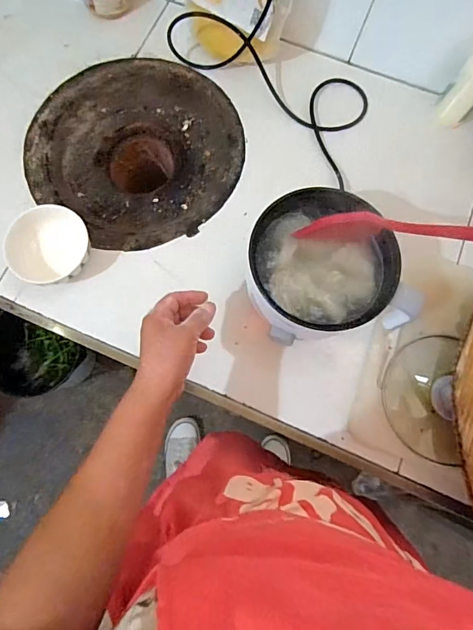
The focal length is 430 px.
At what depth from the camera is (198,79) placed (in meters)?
0.700

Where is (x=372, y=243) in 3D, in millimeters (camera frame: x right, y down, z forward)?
(165, -89, 534)

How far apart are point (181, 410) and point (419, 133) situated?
969mm

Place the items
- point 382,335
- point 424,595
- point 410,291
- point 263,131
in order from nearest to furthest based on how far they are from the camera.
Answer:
point 424,595, point 410,291, point 382,335, point 263,131

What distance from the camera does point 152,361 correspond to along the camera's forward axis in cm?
42.7

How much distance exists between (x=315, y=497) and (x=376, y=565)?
172 mm

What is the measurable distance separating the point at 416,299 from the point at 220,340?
0.257 metres

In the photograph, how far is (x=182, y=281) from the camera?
62.5 cm

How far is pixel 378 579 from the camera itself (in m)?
0.273

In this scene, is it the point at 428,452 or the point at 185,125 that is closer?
the point at 428,452

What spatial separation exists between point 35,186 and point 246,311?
0.381 m

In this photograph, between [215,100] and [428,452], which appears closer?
[428,452]

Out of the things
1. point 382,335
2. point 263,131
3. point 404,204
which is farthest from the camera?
point 404,204

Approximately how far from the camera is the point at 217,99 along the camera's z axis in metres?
0.697

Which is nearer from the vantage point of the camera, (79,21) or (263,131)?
(263,131)

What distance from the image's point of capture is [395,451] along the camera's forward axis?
23.32 inches

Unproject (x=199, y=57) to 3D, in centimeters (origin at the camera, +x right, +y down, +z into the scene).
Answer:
(-6.4, -44.6, 70.3)

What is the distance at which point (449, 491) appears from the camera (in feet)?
1.909

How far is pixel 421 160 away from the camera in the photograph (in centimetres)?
74.8

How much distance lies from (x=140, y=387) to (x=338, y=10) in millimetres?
670

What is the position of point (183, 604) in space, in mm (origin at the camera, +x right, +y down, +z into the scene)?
(-27, 141, 229)

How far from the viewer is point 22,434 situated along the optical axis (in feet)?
4.283

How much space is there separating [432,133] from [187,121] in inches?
16.51
